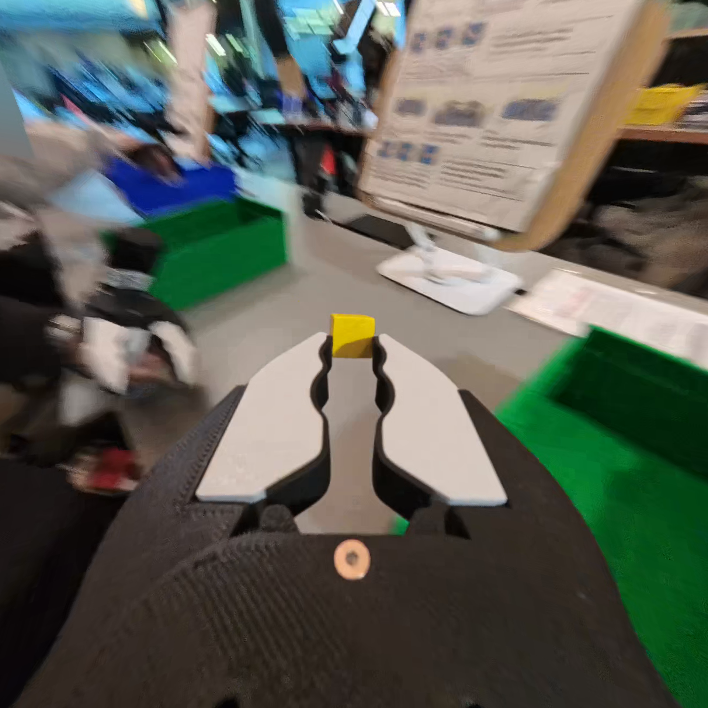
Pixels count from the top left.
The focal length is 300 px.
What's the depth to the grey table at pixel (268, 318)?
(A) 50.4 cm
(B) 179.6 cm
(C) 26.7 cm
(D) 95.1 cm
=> (A) 50.4 cm
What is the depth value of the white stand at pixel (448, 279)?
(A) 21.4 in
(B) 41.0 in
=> (A) 21.4 in
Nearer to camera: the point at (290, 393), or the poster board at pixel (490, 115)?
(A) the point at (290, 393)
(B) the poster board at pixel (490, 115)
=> (A) the point at (290, 393)
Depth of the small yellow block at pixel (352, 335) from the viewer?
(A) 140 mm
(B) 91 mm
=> (A) 140 mm
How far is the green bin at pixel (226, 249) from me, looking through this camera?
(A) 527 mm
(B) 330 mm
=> (A) 527 mm
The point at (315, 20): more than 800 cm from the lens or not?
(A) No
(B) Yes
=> (A) No
